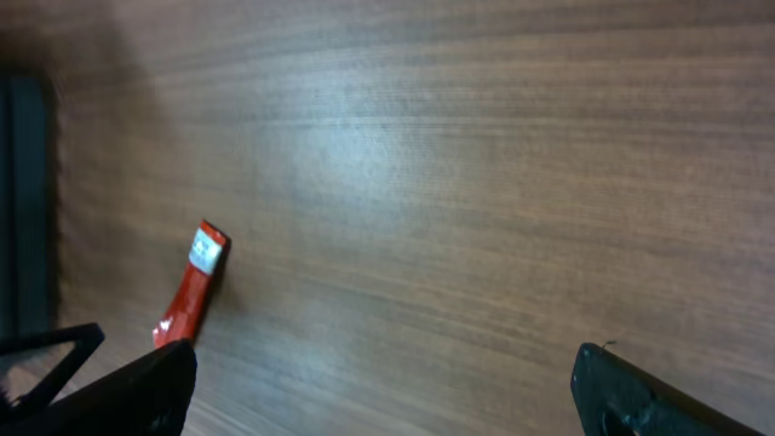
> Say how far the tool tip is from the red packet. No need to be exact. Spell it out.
two hundred eighty-three millimetres
